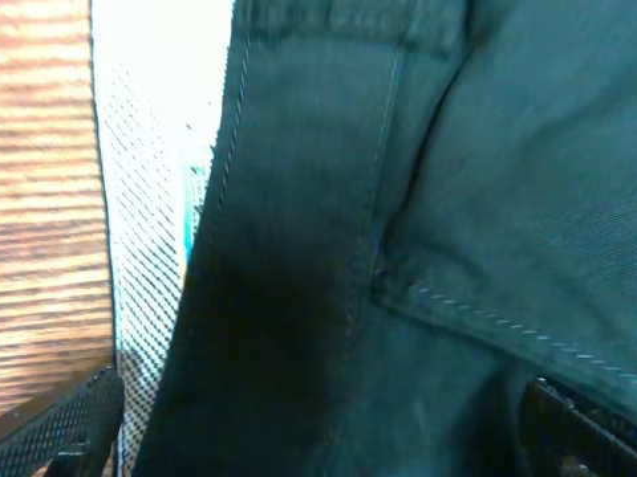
Tell me if the tool tip is pointed at the grey garment at x=475, y=223 with no more than 0.94 in of miss. No.
